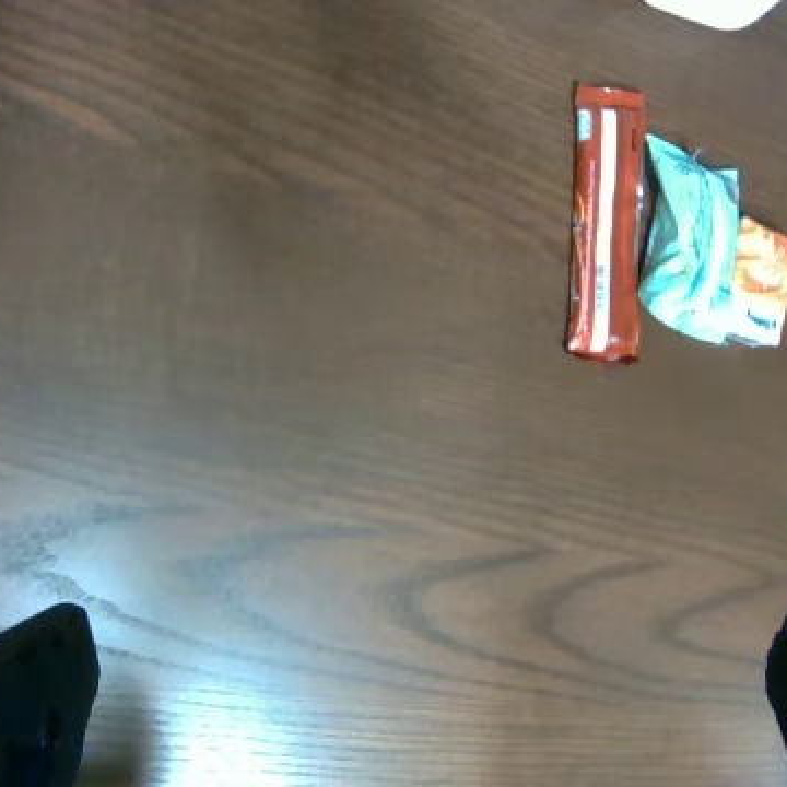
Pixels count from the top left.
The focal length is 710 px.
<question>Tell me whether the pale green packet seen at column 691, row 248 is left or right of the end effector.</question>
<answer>right</answer>
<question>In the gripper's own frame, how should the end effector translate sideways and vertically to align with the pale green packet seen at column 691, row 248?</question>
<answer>right by 16.7 cm; down by 4.1 cm</answer>
